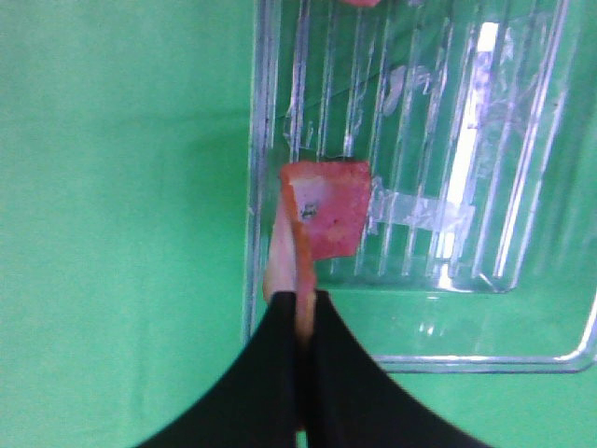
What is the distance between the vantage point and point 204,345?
0.217m

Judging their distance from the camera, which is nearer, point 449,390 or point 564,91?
point 564,91

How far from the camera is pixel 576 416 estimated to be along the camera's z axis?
251 mm

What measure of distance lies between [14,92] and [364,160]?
137mm

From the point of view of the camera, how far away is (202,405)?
0.229 ft

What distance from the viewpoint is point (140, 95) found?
0.178 meters

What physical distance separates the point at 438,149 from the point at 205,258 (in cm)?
11.1

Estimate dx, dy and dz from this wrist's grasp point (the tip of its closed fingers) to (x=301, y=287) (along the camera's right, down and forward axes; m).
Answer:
(0.001, -0.011, -0.010)

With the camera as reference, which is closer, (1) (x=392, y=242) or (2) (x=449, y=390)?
(1) (x=392, y=242)

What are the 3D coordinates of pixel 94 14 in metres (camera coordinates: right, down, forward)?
(-0.073, -0.068, 0.168)

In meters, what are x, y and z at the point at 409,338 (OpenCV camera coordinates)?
(0.055, 0.066, 0.225)

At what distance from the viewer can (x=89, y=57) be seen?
0.172m

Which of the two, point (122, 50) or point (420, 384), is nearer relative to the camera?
point (122, 50)

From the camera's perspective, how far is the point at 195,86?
0.178 metres

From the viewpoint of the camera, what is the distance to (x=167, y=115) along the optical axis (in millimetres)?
181

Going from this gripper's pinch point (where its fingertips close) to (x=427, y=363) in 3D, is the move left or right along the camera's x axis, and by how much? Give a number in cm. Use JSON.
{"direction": "right", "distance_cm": 4.9}

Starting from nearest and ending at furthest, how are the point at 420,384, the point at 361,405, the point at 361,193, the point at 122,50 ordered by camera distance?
the point at 361,405
the point at 122,50
the point at 361,193
the point at 420,384

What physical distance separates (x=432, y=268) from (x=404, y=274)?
0.52 inches

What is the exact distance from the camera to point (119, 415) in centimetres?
22.5

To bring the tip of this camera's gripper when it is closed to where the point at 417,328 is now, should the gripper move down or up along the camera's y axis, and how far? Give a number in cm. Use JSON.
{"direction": "down", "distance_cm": 2.9}

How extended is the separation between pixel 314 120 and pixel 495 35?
7.8cm

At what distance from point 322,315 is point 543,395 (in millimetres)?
204

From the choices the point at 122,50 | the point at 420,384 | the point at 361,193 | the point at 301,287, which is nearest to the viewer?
the point at 301,287

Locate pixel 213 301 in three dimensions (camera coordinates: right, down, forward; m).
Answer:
(-0.038, 0.045, 0.210)

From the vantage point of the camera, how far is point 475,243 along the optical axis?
0.690ft

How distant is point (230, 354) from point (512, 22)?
187 mm

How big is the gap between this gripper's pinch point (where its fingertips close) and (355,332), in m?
0.109
